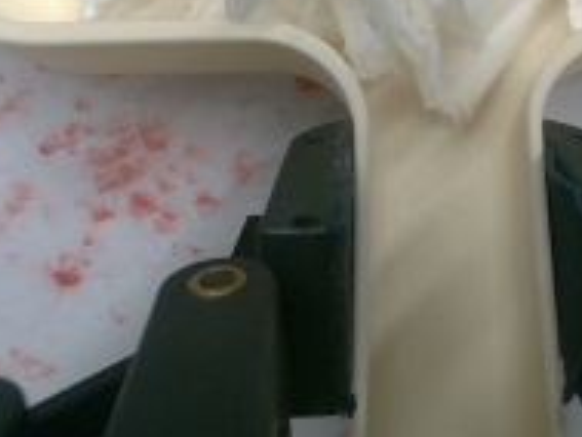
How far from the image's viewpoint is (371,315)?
9.6 cm

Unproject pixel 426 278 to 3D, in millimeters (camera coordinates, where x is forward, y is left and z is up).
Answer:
(96, -20, -9)

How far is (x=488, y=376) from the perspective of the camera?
92mm

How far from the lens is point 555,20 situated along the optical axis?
9.7 centimetres

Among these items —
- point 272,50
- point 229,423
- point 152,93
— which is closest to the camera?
point 229,423

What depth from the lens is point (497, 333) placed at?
9.2cm

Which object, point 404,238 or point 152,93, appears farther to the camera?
point 152,93

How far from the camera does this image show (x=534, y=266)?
8.7 cm

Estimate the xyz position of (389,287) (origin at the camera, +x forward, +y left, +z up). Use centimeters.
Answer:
(9.7, -1.5, -1.0)

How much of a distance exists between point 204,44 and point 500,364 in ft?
0.199

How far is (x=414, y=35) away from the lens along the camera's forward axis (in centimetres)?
9.7

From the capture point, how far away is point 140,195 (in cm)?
11.7

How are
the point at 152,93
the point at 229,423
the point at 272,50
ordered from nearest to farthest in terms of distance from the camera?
the point at 229,423, the point at 272,50, the point at 152,93

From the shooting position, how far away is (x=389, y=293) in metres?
0.097

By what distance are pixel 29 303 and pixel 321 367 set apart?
0.202 ft

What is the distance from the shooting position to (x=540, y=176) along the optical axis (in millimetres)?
87

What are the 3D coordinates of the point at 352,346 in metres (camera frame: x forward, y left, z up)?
(0.079, -0.008, -0.015)

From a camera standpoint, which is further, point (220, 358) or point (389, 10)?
point (389, 10)

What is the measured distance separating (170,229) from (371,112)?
39 millimetres

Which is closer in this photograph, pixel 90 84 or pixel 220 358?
pixel 220 358

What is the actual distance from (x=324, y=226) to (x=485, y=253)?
0.110ft

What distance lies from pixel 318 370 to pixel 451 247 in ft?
0.102

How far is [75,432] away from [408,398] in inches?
1.78
